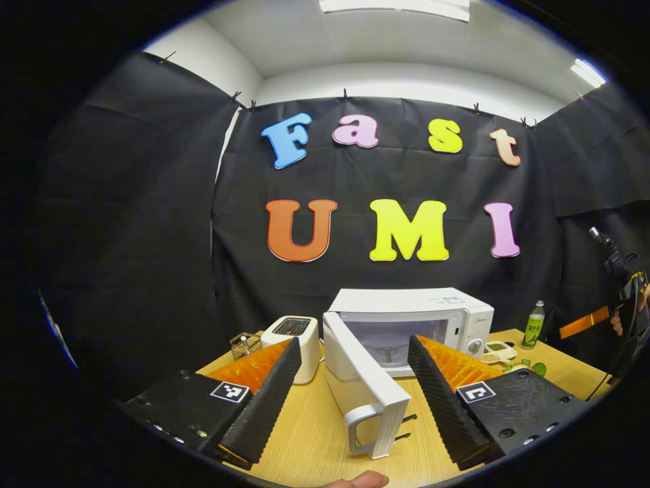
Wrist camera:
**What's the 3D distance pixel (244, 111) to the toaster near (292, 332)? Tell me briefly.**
About 133.0 cm apart.

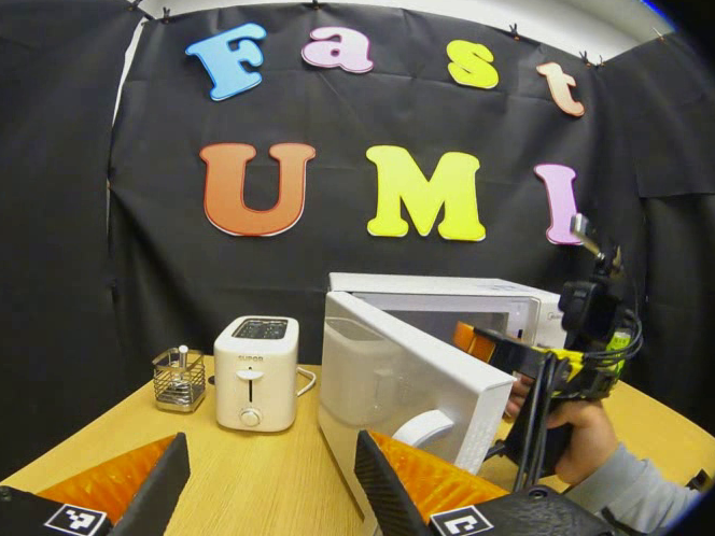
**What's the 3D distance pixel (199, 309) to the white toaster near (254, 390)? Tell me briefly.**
About 53.6 cm apart.

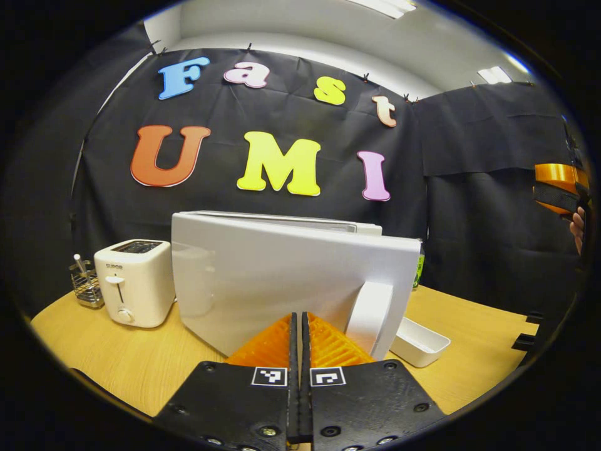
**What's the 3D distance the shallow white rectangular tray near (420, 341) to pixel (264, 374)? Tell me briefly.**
About 36.3 cm apart.

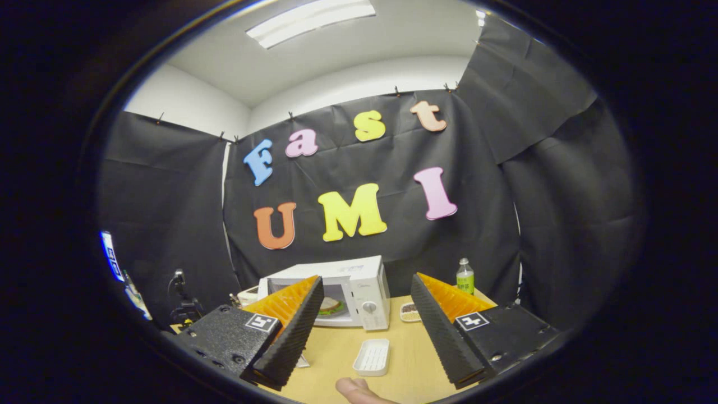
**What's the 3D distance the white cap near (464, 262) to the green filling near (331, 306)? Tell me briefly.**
About 52.9 cm apart.

